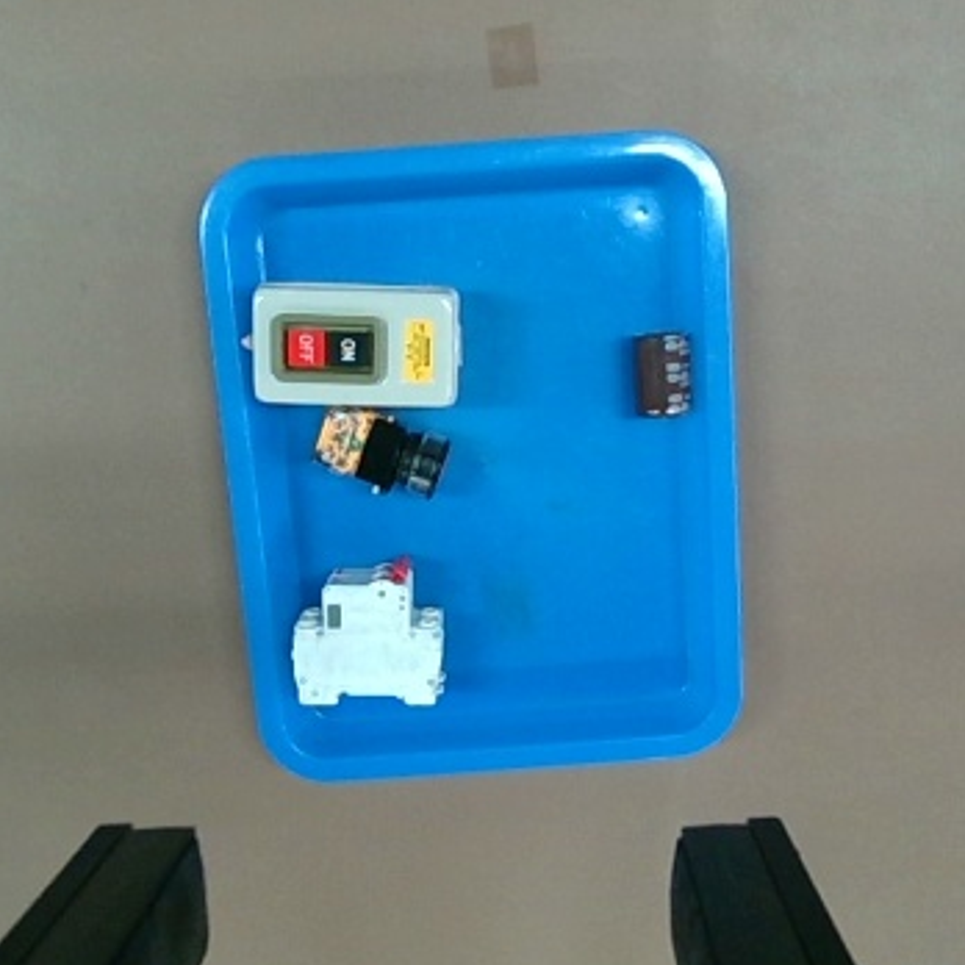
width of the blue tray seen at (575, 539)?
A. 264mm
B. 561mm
A
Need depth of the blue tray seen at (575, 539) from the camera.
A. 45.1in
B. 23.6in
B
